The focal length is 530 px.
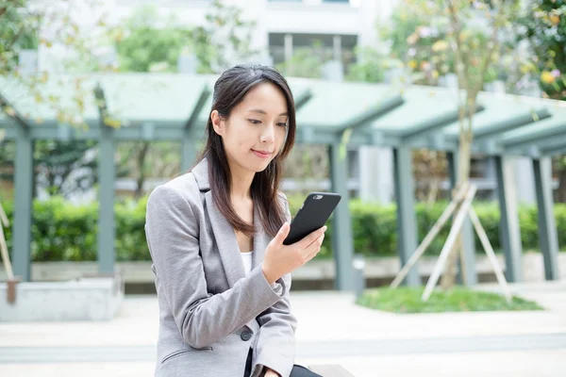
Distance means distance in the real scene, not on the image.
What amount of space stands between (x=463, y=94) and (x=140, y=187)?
33.4 ft

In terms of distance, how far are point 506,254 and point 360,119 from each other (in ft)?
13.0

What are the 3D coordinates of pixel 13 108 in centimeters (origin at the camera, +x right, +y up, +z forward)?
(-351, 104, 694)

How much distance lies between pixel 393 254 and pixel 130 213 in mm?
5034

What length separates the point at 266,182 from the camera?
1555 millimetres

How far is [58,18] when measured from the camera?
5.41m

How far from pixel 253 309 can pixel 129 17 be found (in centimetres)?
1502

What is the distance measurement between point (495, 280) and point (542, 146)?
291cm

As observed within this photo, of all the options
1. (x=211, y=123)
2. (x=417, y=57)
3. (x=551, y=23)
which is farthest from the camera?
(x=417, y=57)

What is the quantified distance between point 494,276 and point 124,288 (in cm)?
726

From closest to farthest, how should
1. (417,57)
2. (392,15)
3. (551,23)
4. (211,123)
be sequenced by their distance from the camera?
(211,123)
(551,23)
(417,57)
(392,15)

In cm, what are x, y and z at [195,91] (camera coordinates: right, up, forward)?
(-120, 133, 732)

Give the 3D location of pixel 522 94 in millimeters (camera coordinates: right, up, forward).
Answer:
(3279, 1287, 7312)

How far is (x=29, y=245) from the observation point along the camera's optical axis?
7.46 metres

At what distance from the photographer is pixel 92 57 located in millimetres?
6691

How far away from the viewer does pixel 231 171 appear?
1.45 meters

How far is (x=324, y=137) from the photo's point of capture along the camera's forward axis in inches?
343

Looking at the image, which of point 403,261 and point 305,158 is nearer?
point 403,261

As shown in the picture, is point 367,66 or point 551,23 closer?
point 551,23

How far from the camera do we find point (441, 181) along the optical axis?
1794cm

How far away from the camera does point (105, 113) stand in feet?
23.9

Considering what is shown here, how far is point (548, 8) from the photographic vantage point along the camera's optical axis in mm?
3873

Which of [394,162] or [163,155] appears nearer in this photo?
[394,162]
